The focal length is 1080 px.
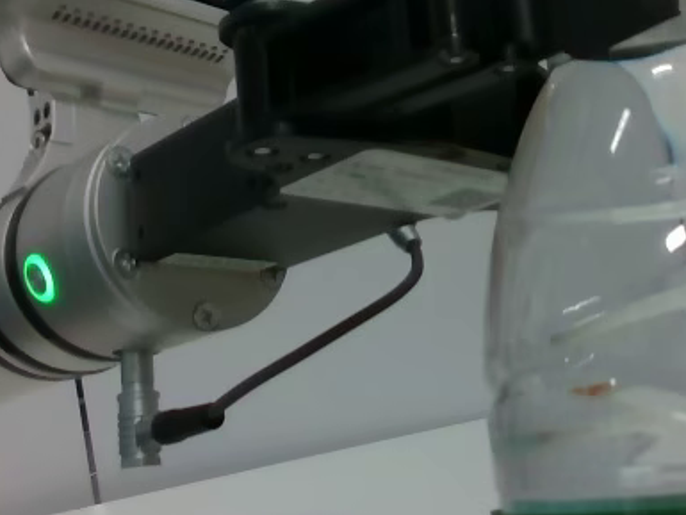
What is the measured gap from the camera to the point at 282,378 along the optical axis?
804 mm

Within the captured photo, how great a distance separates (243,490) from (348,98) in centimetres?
60.4

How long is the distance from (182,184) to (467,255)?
63.7 cm

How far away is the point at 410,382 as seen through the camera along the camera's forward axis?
830 millimetres

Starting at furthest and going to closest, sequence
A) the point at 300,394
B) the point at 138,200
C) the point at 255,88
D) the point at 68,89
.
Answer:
the point at 300,394 → the point at 68,89 → the point at 138,200 → the point at 255,88

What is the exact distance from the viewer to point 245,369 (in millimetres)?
795

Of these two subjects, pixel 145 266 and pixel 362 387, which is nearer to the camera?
pixel 145 266

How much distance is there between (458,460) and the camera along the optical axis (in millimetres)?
721

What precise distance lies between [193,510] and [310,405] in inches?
5.76

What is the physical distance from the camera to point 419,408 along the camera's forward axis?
2.741ft

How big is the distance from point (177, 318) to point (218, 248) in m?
0.018

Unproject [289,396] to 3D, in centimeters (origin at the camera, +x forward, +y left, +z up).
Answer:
(80.7, 3.9, -10.3)

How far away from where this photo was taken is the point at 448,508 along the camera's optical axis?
0.645 meters

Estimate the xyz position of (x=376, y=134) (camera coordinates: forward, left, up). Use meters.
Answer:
(0.153, -0.005, 0.017)

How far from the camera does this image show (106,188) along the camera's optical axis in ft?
0.709

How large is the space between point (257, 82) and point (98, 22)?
0.387 feet

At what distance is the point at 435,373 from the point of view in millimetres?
835

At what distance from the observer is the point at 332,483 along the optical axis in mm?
709

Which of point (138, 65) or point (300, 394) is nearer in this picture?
point (138, 65)

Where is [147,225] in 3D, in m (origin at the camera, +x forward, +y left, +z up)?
(0.214, 0.038, 0.006)

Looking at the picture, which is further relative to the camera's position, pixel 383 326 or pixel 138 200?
pixel 383 326

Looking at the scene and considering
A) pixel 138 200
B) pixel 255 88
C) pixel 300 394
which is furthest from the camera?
pixel 300 394
